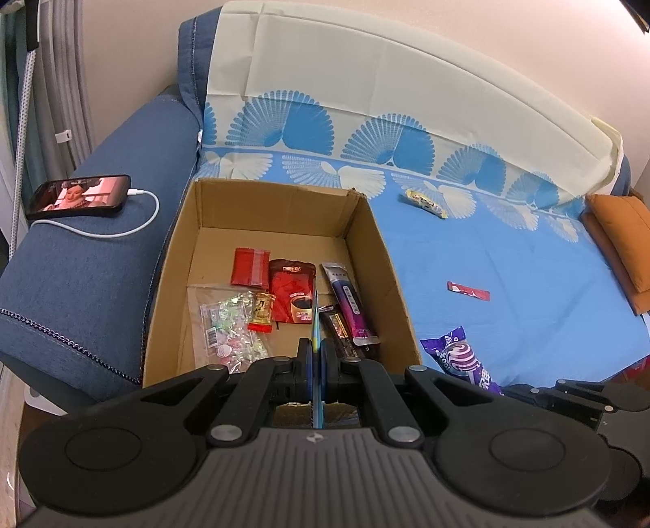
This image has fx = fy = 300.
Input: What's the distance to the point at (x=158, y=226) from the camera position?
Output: About 41.1cm from the camera.
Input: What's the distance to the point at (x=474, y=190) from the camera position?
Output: About 85.7cm from the camera.
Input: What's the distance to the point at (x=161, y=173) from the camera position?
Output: About 44.3cm from the camera.
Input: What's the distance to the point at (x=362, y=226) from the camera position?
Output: About 48.7cm from the camera.
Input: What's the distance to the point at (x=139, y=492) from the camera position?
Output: About 3.6cm from the camera.
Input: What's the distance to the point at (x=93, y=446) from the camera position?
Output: About 4.4cm from the camera.
